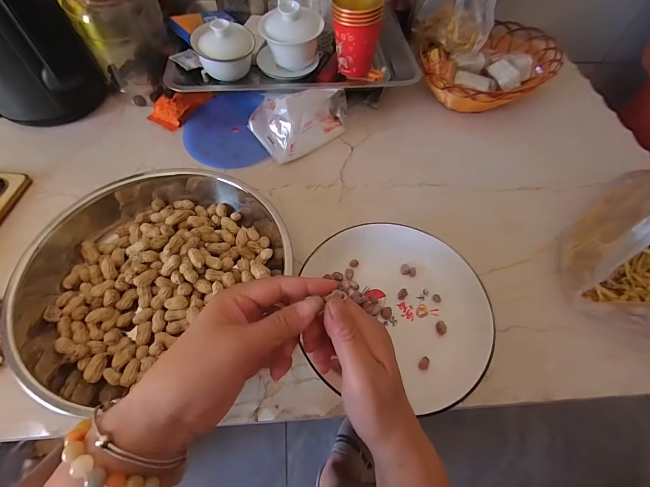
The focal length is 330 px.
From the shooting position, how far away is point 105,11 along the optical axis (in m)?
0.46

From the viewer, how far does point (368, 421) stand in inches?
8.49

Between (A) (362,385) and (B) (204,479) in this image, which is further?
(B) (204,479)

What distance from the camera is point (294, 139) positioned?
1.497 feet

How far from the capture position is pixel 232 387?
0.20m

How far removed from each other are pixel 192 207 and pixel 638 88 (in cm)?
104.3

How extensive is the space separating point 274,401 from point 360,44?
0.48 m

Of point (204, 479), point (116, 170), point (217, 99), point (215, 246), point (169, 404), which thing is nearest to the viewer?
point (169, 404)

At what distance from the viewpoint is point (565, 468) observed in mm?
711

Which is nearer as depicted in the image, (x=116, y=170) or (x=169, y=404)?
(x=169, y=404)

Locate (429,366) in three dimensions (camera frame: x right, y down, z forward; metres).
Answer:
(0.105, 0.124, 0.330)

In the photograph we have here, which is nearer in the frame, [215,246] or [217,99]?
[215,246]

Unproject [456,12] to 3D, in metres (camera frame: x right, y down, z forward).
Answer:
(0.216, -0.380, 0.536)

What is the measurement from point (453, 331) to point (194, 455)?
60.1 cm

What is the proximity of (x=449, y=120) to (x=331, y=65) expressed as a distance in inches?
8.82

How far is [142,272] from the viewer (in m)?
0.36

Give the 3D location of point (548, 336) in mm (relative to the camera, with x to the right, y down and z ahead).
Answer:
(243, 101, 355)

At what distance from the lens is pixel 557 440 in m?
0.74

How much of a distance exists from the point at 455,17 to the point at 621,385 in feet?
1.87

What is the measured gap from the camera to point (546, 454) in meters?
0.73

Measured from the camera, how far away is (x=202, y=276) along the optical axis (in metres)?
0.36

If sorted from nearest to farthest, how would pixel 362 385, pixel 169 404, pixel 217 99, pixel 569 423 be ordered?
pixel 169 404 → pixel 362 385 → pixel 217 99 → pixel 569 423

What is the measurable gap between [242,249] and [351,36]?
0.34m
